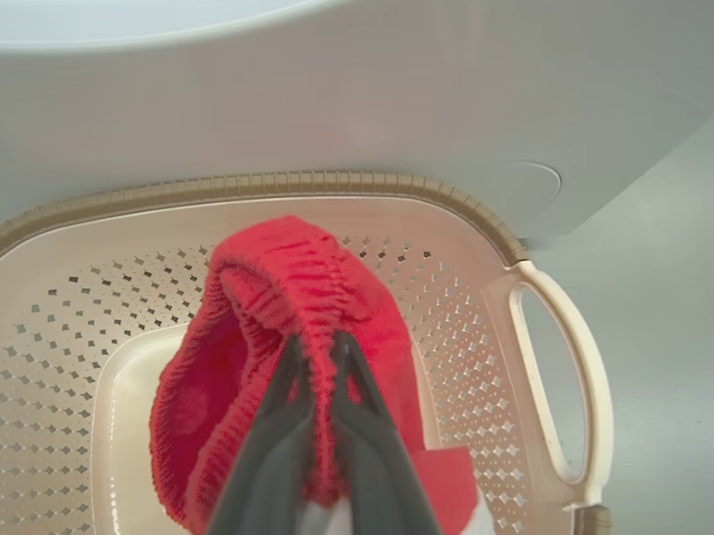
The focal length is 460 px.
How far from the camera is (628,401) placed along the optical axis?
373 millimetres

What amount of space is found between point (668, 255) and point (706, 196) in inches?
3.80

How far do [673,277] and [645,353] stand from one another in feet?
0.278

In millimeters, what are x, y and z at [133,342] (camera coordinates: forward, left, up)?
(270, 138, -46)

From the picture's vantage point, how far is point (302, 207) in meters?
0.233

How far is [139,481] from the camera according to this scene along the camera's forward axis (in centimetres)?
25.0

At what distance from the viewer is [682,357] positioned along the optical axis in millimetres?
405

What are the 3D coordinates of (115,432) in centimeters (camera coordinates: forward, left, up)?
(25.6, 14.4, -9.9)

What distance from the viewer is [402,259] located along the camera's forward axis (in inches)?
9.89

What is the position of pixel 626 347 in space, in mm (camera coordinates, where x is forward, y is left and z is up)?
(390, -223, -67)

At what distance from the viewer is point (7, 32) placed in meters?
0.149

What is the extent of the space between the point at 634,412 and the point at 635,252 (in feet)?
0.467

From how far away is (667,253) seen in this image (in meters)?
0.438

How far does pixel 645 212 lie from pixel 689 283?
0.075 meters

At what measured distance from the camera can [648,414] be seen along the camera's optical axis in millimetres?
376

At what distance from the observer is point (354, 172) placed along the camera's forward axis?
0.233 meters
